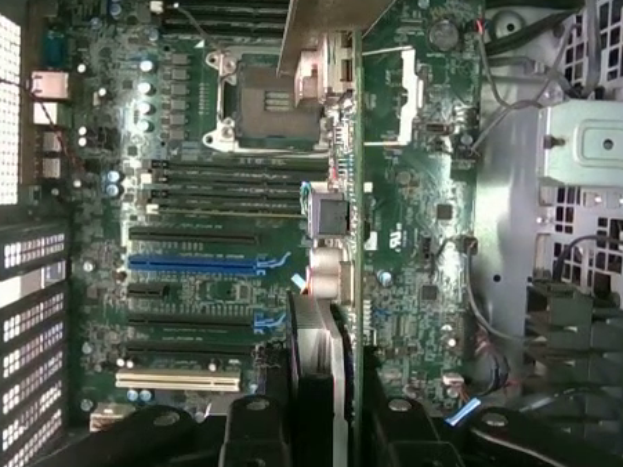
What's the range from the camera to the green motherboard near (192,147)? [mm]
Estimated at 377 mm.
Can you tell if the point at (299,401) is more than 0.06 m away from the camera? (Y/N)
Y
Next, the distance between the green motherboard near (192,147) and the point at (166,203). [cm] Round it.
The distance is about 4 cm.
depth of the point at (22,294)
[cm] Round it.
31 cm.
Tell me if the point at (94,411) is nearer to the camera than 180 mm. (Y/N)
N
